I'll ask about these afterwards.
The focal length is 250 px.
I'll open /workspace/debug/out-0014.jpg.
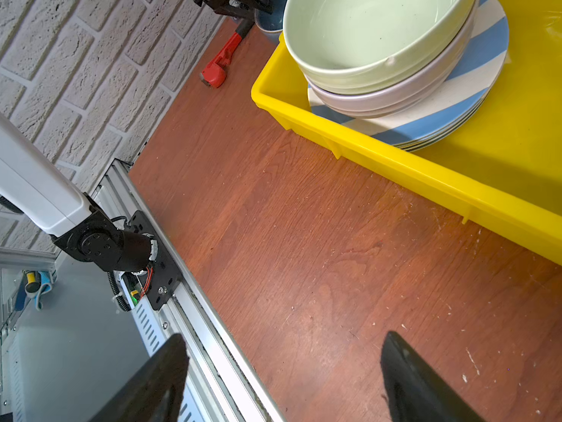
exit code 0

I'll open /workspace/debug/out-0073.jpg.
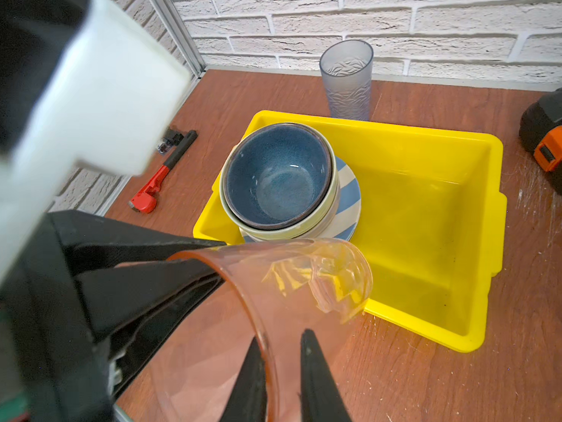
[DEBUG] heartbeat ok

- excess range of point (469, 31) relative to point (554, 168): 6.2 centimetres
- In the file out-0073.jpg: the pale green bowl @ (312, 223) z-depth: 30.5 centimetres
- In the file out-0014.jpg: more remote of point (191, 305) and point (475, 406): point (191, 305)
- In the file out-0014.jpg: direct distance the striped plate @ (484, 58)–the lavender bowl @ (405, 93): 9.6 centimetres
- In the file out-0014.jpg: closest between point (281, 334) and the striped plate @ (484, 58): the striped plate @ (484, 58)
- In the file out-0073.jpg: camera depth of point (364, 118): 47.1 centimetres
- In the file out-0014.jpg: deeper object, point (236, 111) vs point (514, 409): point (236, 111)
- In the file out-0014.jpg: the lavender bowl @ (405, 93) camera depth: 21.2 centimetres
